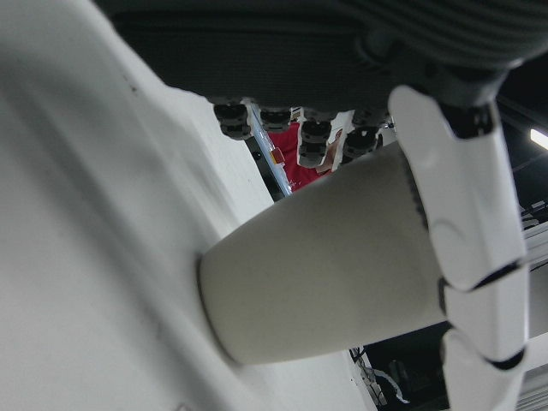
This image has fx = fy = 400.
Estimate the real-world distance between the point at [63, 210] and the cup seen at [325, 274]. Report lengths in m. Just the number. 0.083
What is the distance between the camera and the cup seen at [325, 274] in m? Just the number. 0.136
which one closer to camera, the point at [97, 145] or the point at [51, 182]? point at [51, 182]
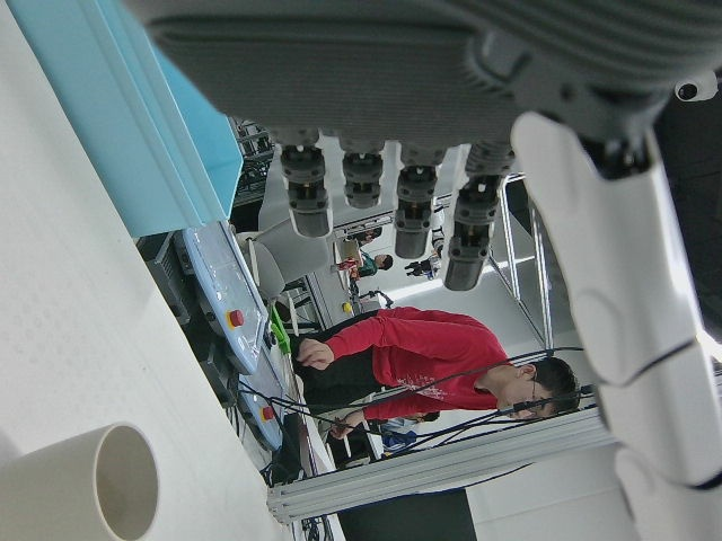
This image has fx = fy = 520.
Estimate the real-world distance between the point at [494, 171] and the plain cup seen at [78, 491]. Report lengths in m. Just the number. 0.297
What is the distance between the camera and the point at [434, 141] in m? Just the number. 0.095
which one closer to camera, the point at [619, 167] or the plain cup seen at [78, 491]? point at [619, 167]
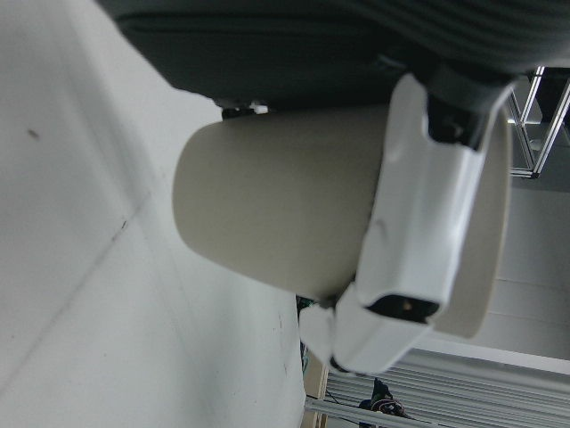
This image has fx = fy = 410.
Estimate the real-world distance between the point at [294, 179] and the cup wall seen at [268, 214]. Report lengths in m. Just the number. 0.013
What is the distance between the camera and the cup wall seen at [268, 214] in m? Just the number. 0.115
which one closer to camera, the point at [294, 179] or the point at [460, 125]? point at [460, 125]
